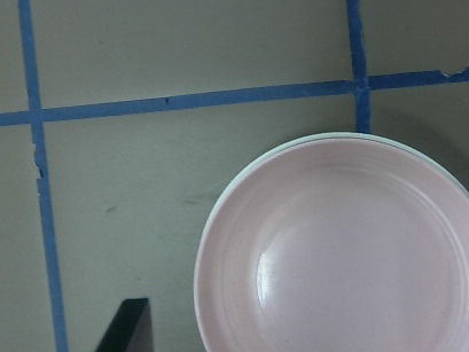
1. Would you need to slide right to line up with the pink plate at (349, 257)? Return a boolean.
true
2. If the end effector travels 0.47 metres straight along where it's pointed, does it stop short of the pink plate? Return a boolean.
false
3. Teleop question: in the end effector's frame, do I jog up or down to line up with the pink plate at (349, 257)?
down
